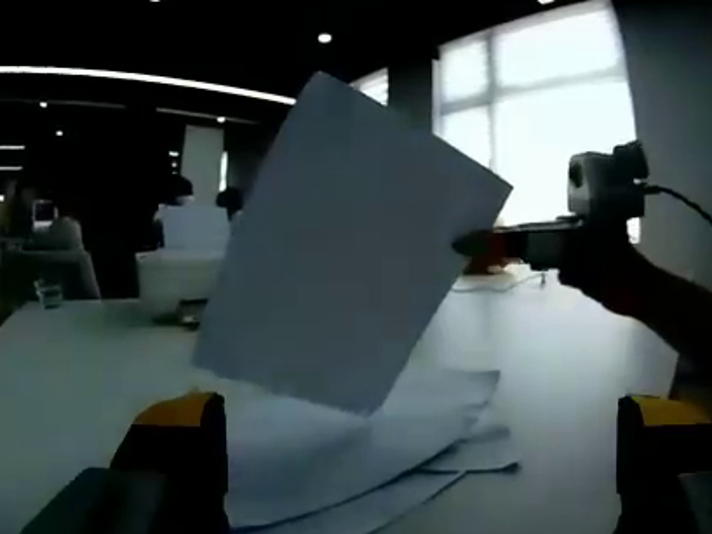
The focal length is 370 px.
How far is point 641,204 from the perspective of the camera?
259 mm

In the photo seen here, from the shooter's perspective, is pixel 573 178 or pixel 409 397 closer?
pixel 573 178

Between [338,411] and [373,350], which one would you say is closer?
[373,350]

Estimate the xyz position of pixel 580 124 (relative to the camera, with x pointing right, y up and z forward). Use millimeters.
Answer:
(1496, 949, 1994)

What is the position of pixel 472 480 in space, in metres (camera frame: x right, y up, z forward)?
(0.096, -0.197, 0.279)

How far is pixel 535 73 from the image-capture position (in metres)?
2.221

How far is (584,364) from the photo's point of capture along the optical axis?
0.504 meters

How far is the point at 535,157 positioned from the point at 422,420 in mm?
2485

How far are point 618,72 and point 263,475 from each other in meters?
2.689

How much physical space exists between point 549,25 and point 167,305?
2.944 metres

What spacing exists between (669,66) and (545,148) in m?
1.107

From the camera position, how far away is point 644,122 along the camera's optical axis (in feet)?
5.229

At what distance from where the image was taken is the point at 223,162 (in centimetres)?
579.0

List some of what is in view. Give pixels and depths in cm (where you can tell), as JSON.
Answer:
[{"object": "white worktop", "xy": [51, 387]}, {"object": "scattered papers", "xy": [347, 465], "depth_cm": 31.5}, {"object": "paper sheet", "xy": [347, 247], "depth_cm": 30.8}]

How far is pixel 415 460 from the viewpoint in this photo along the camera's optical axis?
31.4 centimetres

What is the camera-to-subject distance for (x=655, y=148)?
156.5 centimetres

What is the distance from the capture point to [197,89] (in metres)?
4.502

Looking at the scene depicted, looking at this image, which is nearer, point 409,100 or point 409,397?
point 409,397
